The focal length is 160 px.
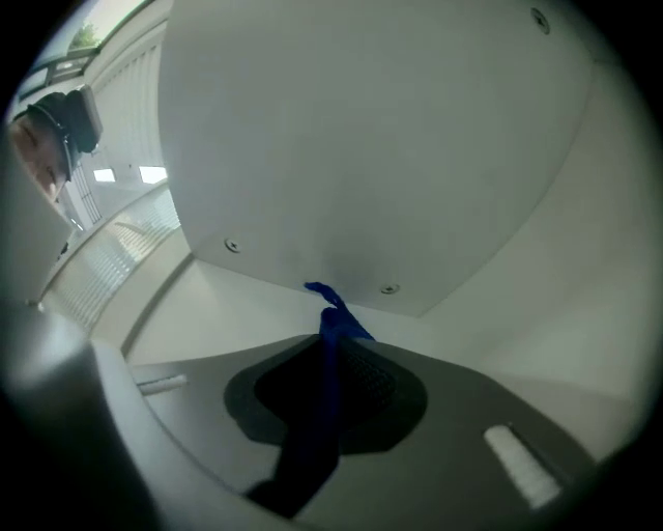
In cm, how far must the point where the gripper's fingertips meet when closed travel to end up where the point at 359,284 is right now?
4.6

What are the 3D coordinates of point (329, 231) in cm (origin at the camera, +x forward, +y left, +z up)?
(9.0, 0.2, 1.8)

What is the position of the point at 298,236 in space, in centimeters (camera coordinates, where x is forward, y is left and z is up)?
(9.6, 2.1, 1.6)

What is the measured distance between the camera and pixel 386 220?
7.9 centimetres

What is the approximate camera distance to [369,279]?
0.11 m

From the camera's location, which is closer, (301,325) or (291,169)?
(291,169)

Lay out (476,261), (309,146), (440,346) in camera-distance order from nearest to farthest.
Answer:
(309,146)
(476,261)
(440,346)

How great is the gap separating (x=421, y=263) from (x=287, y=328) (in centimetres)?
10.2

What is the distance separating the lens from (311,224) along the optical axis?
0.09m

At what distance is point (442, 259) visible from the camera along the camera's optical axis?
3.48 inches

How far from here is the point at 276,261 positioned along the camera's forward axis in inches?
4.45

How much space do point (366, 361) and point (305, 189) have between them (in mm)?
92

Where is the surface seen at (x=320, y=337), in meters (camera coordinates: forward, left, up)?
(0.100, 0.008, -0.051)

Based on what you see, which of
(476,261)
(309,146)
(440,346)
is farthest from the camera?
(440,346)

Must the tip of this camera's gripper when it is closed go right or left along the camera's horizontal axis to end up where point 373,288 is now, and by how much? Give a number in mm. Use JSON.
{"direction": "right", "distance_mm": 38}

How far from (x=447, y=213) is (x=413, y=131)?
0.141ft

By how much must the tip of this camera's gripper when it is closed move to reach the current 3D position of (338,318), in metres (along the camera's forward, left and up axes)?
(0.014, -0.011, 0.008)

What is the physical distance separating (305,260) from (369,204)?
2.26 inches

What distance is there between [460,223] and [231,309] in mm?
160

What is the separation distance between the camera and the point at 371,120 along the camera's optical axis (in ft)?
0.16

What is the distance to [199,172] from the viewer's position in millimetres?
73

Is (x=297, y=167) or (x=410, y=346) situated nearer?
(x=297, y=167)

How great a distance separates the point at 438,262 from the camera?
0.09 meters

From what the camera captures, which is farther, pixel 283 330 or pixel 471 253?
pixel 283 330

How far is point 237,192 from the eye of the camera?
0.264 ft

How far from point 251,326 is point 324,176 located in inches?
4.17
